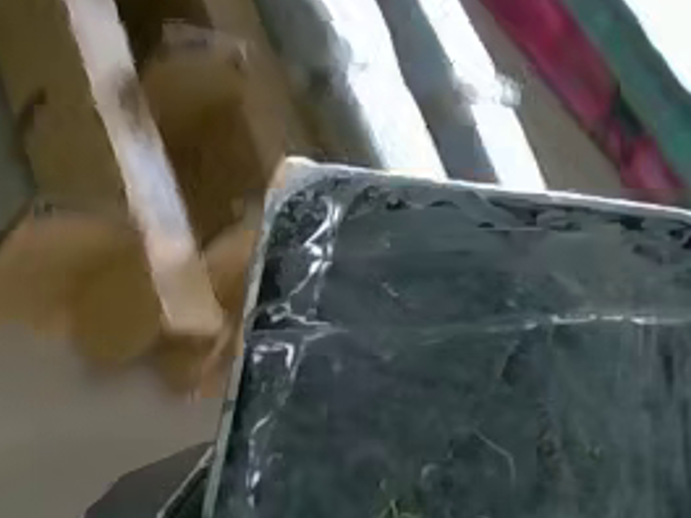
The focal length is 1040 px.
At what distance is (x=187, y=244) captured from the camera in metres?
0.228

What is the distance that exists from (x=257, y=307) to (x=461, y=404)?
0.020 meters

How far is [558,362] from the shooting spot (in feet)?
0.287

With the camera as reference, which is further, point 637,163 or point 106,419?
point 637,163

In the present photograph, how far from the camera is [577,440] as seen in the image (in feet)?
0.275

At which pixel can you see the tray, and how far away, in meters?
(95, 137), 0.234 meters

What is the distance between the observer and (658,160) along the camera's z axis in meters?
0.443

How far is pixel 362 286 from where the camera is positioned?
0.092 metres

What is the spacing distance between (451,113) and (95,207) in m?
0.126

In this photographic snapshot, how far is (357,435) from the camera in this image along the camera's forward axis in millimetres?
85

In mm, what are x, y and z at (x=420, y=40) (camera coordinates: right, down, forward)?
(22, -64, 318)

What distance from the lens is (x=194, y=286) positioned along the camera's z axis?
22.3 cm

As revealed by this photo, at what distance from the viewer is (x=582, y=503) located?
0.081 meters

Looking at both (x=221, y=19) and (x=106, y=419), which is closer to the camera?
(x=106, y=419)

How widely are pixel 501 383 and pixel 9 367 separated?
166 millimetres

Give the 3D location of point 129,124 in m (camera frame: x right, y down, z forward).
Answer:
(-0.048, -0.029, 0.236)

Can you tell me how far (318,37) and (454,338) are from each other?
0.203m

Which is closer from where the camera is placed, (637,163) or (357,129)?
(357,129)
